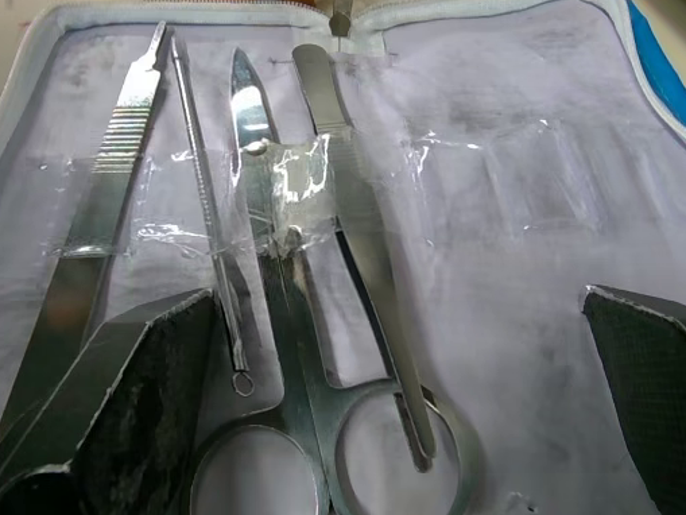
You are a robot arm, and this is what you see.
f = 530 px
> how far apart the spot at [534, 76] and the thin probe @ [208, 224]
A) 90 mm B) 62 mm
A)
> What distance is the spot at [534, 76] from the camera at?
A) 136 mm B) 48 mm C) 81 mm
A)
> What's the 3D distance the spot at [534, 383] to the spot at [143, 472]?
A) 139 mm B) 64 mm
B)
